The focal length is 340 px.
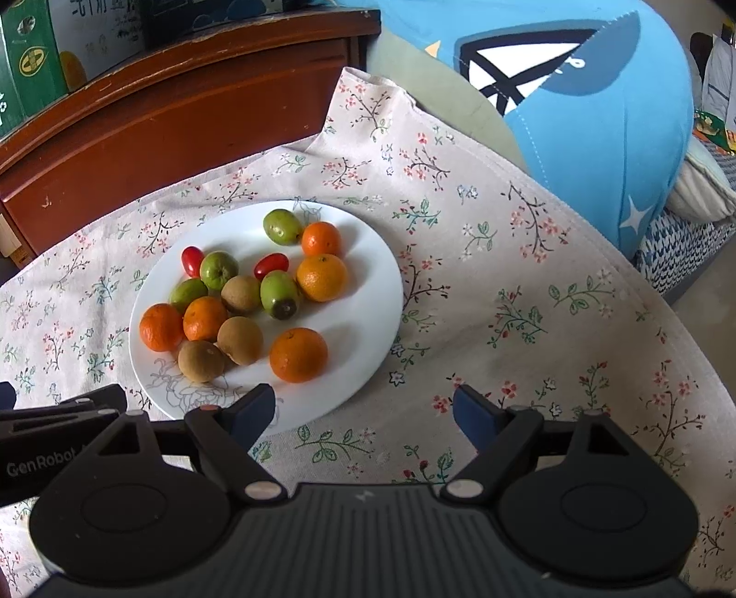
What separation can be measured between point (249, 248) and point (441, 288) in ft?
0.522

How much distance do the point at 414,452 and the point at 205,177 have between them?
346 millimetres

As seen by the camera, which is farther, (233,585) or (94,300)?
(94,300)

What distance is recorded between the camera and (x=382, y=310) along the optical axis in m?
0.225

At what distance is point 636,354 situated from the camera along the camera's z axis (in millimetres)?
163

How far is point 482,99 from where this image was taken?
19.1 centimetres

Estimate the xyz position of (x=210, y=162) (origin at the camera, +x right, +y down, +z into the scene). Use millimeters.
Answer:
(-170, -164, 330)

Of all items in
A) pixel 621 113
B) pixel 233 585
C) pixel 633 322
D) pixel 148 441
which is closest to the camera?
pixel 233 585

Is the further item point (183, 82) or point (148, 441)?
point (183, 82)

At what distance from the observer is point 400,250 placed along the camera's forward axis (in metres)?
0.275

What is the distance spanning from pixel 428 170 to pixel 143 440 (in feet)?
0.906

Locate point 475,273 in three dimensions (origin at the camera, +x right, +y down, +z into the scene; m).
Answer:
(0.086, -0.028, 0.251)

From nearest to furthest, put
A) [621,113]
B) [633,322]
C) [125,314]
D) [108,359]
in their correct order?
[621,113]
[633,322]
[108,359]
[125,314]

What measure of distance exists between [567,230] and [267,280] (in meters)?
0.193

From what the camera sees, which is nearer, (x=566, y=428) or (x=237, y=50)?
(x=566, y=428)

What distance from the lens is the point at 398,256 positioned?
27.1 centimetres

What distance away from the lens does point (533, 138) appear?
16.9cm

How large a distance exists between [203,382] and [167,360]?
0.114 feet

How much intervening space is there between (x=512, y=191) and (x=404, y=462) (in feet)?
0.595

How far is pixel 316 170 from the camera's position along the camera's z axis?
33.5 cm

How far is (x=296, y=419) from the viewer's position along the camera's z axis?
180mm

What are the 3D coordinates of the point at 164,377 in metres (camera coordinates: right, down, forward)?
(-0.131, 0.045, 0.196)

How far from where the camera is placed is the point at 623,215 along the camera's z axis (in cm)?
14.8
